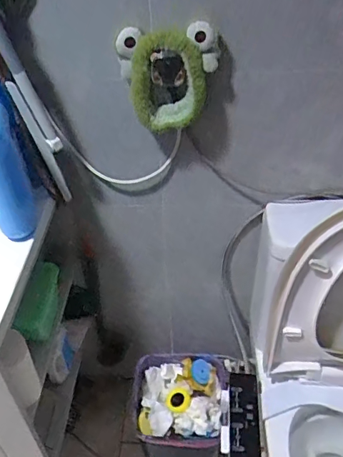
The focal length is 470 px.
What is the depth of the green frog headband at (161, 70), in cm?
82.1
